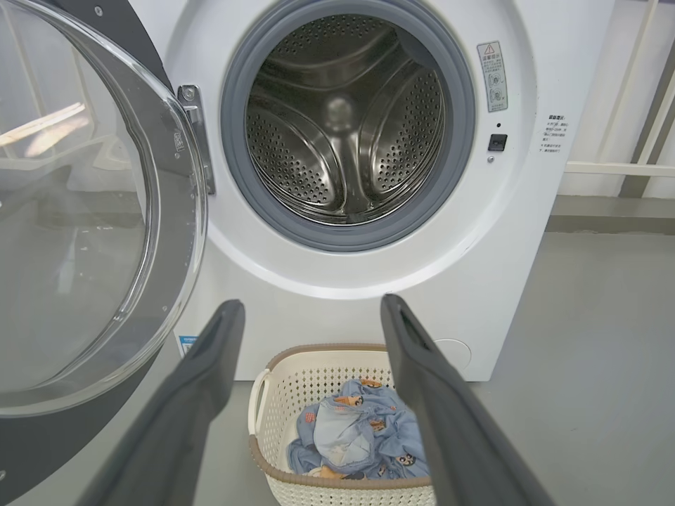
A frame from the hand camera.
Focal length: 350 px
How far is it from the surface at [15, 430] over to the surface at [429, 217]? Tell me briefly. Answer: Around 485 millimetres, point to point.
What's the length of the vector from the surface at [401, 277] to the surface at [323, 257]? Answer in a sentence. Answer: That's roughly 125 millimetres.
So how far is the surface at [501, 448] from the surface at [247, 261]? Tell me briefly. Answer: 481 millimetres
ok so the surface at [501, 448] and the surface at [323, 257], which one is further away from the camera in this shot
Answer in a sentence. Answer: The surface at [323, 257] is the more distant one.
